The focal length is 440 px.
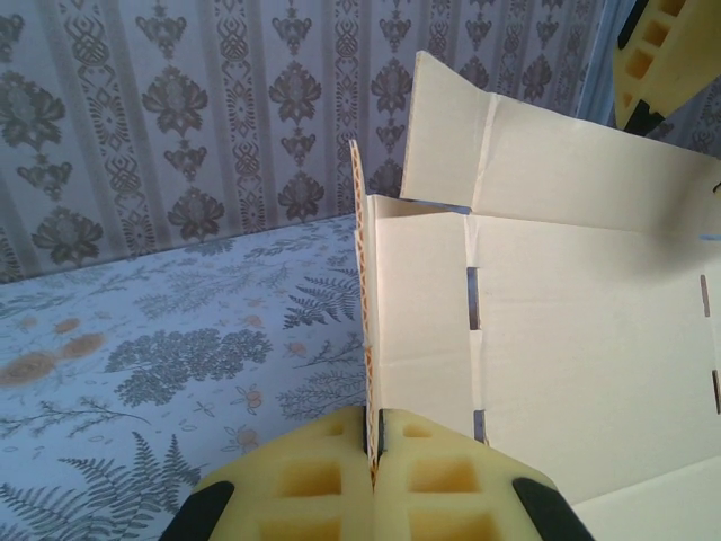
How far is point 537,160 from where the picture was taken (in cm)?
15.3

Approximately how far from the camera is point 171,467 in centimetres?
27.7

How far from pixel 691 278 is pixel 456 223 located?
0.463ft

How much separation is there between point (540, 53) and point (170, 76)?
56.5 cm

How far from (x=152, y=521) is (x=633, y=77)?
0.329 m

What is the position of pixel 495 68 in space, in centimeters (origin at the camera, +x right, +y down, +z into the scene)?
(20.2, -31.4, 67.5)

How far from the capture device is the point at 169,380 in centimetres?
34.1

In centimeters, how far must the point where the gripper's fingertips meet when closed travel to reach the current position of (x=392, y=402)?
2.5

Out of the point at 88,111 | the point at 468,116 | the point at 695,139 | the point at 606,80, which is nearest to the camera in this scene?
the point at 468,116

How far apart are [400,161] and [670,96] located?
1.660 feet

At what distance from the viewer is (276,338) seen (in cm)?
38.7

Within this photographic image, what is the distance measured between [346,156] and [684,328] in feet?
1.617

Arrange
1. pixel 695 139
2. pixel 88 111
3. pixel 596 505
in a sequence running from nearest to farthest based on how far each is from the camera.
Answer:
pixel 596 505
pixel 88 111
pixel 695 139

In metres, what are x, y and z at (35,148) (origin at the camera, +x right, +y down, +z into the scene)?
(-0.336, -0.126, 0.444)

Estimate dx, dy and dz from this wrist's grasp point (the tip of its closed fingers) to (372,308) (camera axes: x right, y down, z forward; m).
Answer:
(0.000, -0.025, 0.015)

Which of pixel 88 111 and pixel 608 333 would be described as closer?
pixel 608 333

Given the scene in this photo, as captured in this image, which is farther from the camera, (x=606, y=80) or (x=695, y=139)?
(x=606, y=80)

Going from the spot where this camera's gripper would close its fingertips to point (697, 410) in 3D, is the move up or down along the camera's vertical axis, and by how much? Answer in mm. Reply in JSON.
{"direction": "down", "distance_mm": 29}

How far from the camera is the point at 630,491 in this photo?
0.555ft

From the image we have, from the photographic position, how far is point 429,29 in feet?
1.948

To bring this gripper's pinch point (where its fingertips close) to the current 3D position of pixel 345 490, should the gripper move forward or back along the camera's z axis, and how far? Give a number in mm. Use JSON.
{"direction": "back", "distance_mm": 33}

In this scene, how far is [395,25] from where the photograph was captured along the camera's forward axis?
568mm

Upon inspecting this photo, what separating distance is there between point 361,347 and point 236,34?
373mm

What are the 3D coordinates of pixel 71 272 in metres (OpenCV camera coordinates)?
(-0.318, 0.001, 0.472)

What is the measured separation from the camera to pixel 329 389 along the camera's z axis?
33.8cm

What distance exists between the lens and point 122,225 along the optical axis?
0.518m

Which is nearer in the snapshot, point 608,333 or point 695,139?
point 608,333
